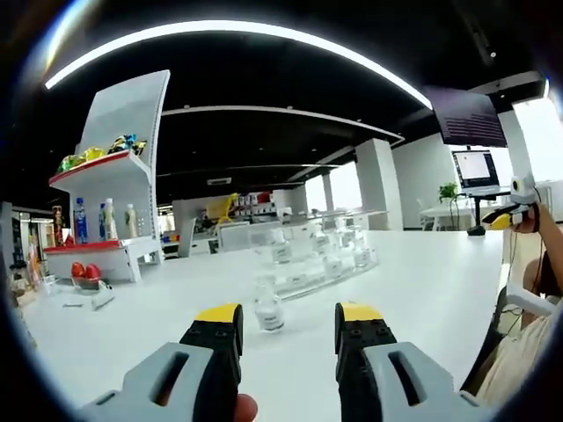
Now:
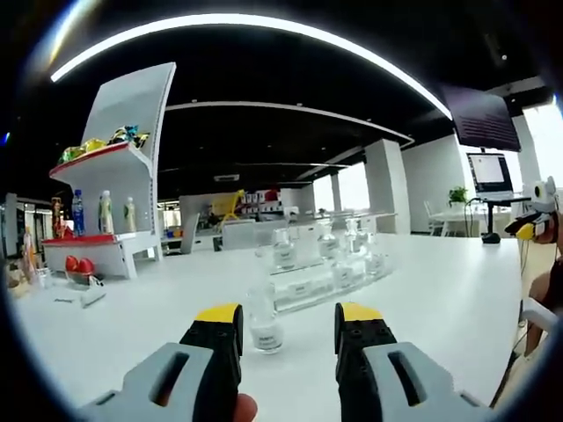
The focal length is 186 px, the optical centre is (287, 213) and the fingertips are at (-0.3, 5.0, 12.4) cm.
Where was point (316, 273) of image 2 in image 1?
[310, 267]
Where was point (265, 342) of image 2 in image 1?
[269, 323]
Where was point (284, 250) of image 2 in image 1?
[281, 247]
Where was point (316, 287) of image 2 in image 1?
[310, 279]
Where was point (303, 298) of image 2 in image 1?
[299, 288]
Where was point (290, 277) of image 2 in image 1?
[287, 270]
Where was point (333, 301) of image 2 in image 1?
[327, 292]
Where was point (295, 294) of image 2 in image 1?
[292, 285]
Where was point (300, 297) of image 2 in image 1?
[297, 287]
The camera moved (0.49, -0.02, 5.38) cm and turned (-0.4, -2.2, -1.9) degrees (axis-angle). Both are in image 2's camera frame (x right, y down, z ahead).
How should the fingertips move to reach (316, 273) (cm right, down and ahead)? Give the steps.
Same point in image 1: (310, 267)
Lens distortion: small
With the camera's turn undone = (310, 267) rotated by (0.4, 2.2, 1.9) degrees = (315, 267)
Parallax in y = 267 - 273 = -6 px, too small to triangulate
Depth by eye: about 36.9 cm
Right of the camera: about 6.0 cm
Down from the camera: about 12.5 cm
From the fingertips = (right, down, depth) - fingertips = (6.0, 12.5, 36.9) - (-0.3, 5.0, 12.4) = (6.3, 7.5, 24.5) cm
Between the fingers? no
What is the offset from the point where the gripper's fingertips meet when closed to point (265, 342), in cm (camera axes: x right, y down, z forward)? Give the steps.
Same point in image 1: (269, 323)
Lens distortion: too large to triangulate
Depth by eye: about 19.5 cm
Right of the camera: about -2.8 cm
Down from the camera: about 16.4 cm
From the fingertips = (right, down, depth) - fingertips = (-2.8, 16.4, 19.5) - (-0.3, 5.0, 12.4) = (-2.5, 11.4, 7.1) cm
Between the fingers? no
